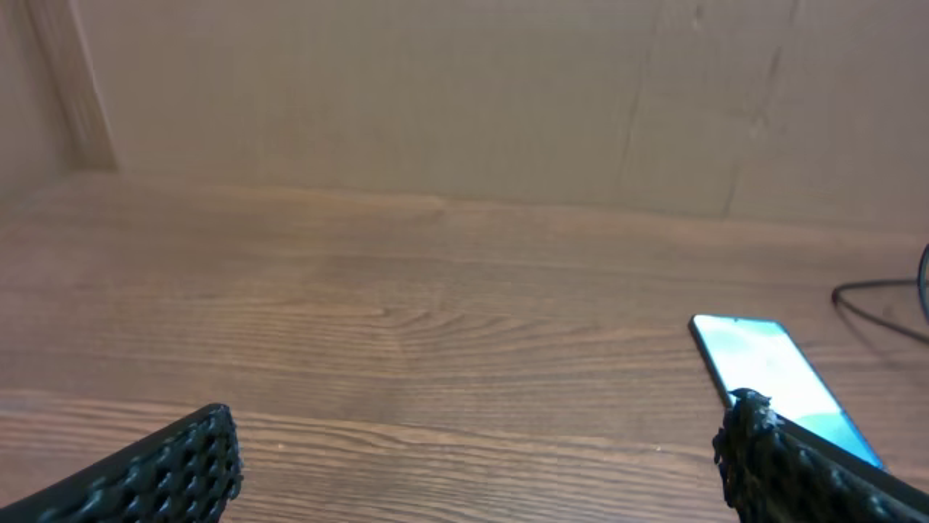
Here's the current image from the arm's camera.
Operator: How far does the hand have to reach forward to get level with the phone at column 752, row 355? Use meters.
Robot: 0.224 m
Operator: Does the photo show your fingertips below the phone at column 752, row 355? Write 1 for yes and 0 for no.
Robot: 1
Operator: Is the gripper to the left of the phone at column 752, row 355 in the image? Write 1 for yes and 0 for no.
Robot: 1
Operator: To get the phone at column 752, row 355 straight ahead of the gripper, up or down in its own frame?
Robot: down
